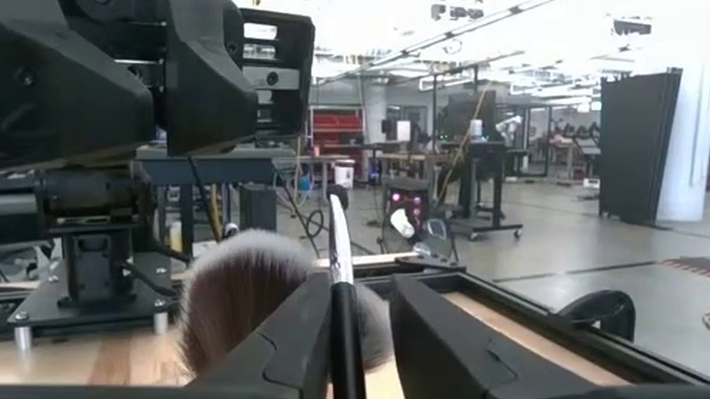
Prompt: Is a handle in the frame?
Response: Yes.

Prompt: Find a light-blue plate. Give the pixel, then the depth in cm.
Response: Light-blue plate not visible.

